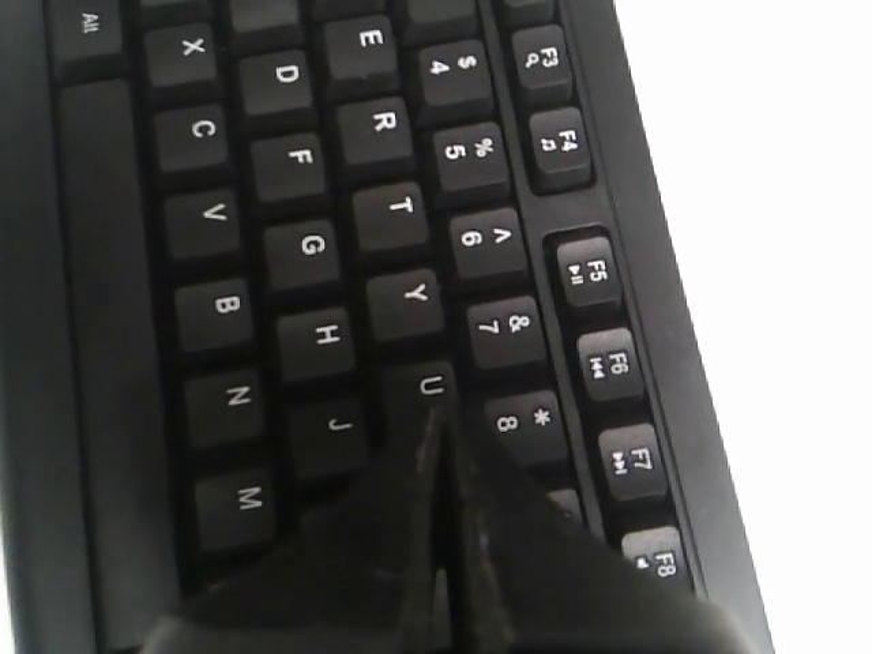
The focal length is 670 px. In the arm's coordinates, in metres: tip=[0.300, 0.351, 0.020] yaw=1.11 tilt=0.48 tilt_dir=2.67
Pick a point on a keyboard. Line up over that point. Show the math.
Keyboard: pixel (349, 217)
Going straight down, the gripper lands at: (441, 481)
Error right in the picture ≈ -0.019 m
Error up in the picture ≈ 0.052 m
Picture right, in the arm's axes = (cos(yaw), sin(yaw)) = (cos(1.11), sin(1.11)) = (0.445, 0.896)
Picture up, in the arm's axes = (-sin(yaw), cos(yaw)) = (-0.896, 0.445)
Move = error right · picture right + error up · picture up = -0.019 · (0.445, 0.896) + 0.052 · (-0.896, 0.445) = (-0.055, 0.006) m
New position = tip + move = (0.300, 0.351) + (-0.055, 0.006) = (0.245, 0.357) m
Length of the move = √((-0.055)² + 0.006²) = 0.055 m
Already lined up (within 0.02 m)? 0.055 ≥ 0.02, so no
